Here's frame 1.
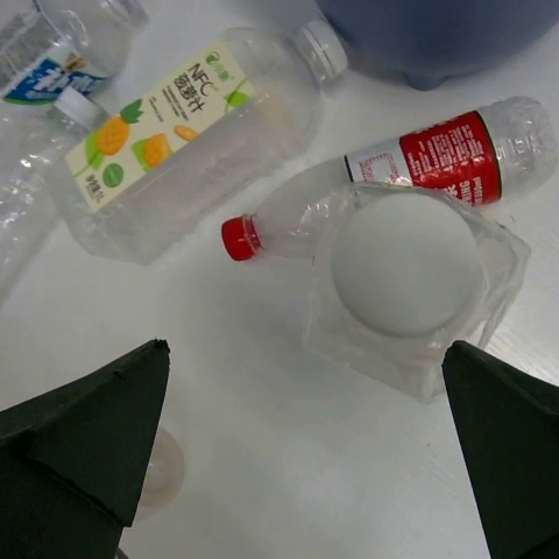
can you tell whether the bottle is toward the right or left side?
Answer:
right
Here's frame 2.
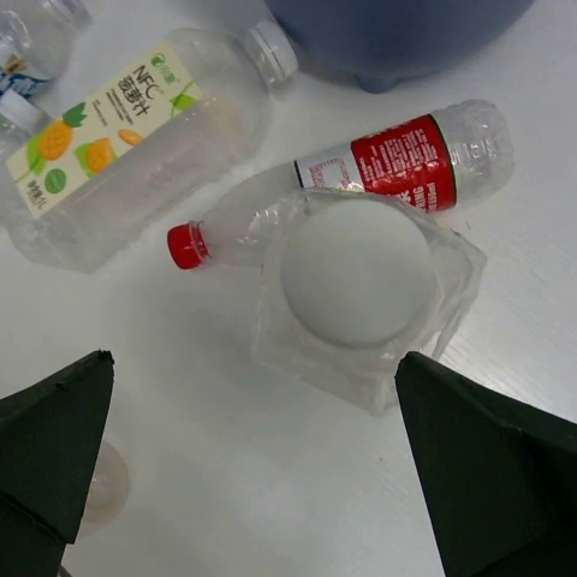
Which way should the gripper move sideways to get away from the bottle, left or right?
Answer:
left
